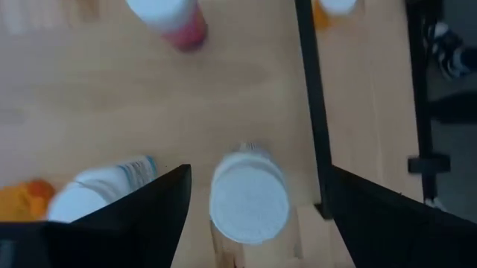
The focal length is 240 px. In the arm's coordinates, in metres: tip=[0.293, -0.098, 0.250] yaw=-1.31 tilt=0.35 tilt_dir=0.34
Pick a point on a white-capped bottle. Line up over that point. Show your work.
White-capped bottle: pixel (248, 200)
Spot straight below the gripper: (259, 171)
Gap right in the image ≈ -0.007 m
Gap up in the image ≈ -0.017 m
Image right, in the arm's axes = (cos(yaw), sin(yaw)) = (cos(-1.31), sin(-1.31)) = (0.258, -0.966)
Image up, in the arm's axes = (-sin(yaw), cos(yaw)) = (0.966, 0.258)
Move = gap right × image right + gap up × image up = -0.007 × (0.258, -0.966) + (-0.017) × (0.966, 0.258) = (-0.018, 0.002) m
Goal = tip + move = (0.293, -0.098) + (-0.018, 0.002) = (0.275, -0.096) m
Length of the move = √((-0.018)² + 0.002²) = 0.018 m
Lined up before moving (within 0.02 m)? 0.018 < 0.02, so yes
